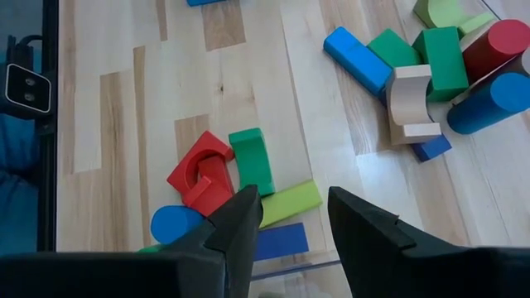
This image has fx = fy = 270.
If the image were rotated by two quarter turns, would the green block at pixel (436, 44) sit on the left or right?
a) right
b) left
b) left
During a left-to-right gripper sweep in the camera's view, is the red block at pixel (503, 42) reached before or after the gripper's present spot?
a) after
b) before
a) after
